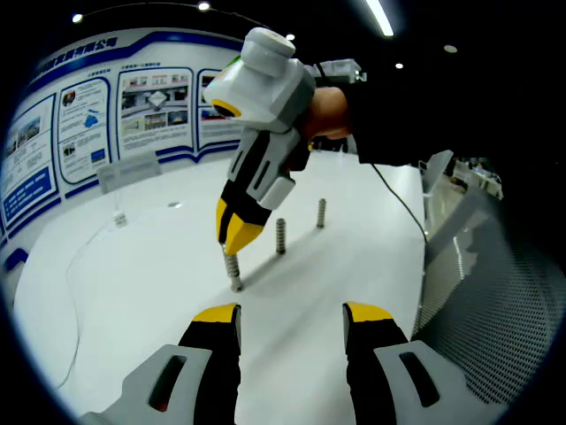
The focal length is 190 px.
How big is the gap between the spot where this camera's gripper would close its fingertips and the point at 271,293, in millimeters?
115

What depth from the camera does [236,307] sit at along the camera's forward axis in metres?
0.10

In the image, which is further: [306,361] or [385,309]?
[385,309]

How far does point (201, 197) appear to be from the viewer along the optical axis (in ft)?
1.70

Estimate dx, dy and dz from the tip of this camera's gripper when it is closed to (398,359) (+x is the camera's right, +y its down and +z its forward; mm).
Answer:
(38, -5, -70)

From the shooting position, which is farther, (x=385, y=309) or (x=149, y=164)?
(x=149, y=164)

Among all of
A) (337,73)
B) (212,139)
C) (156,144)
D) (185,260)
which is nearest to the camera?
(185,260)

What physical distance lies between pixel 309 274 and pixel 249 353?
138 millimetres

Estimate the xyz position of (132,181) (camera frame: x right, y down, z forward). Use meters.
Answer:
(-0.878, -0.206, 0.774)

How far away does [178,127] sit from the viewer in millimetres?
1730

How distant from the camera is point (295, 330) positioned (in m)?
0.17

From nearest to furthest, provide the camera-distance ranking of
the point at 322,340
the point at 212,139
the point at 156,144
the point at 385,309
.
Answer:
1. the point at 322,340
2. the point at 385,309
3. the point at 156,144
4. the point at 212,139

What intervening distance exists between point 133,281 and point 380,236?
0.45 meters

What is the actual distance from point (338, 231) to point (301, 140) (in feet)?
0.84

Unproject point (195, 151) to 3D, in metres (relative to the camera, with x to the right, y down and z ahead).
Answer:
(-1.147, -0.820, 2.041)

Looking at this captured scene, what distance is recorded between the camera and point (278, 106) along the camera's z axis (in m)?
0.12

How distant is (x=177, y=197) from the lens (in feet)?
1.72

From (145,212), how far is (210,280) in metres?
0.37

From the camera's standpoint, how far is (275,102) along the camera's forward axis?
0.11 metres

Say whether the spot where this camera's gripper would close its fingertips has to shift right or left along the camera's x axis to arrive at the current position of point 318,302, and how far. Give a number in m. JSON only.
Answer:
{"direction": "right", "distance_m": 0.034}

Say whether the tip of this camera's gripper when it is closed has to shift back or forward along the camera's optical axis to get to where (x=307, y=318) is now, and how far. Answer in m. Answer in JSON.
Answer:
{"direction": "forward", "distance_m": 0.073}

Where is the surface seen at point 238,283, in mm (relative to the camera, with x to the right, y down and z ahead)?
(-61, 82, 217)

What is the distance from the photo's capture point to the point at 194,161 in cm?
207.6

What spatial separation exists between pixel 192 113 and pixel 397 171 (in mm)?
2213

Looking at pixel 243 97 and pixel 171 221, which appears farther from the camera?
pixel 171 221

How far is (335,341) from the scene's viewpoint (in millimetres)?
159

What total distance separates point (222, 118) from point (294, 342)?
259.5 cm
